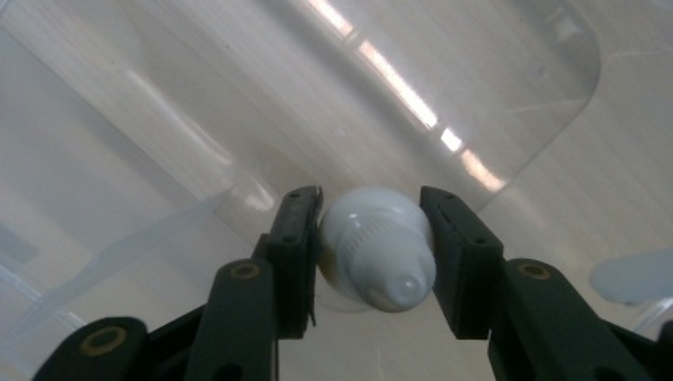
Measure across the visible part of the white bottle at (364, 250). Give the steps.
Real span ~ 2.7 cm
Edges: (324, 250), (432, 250)
Span in the image = 432 - 324 = 108 px
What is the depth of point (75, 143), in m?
0.161
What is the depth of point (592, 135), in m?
0.159
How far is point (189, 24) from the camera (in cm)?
15.1
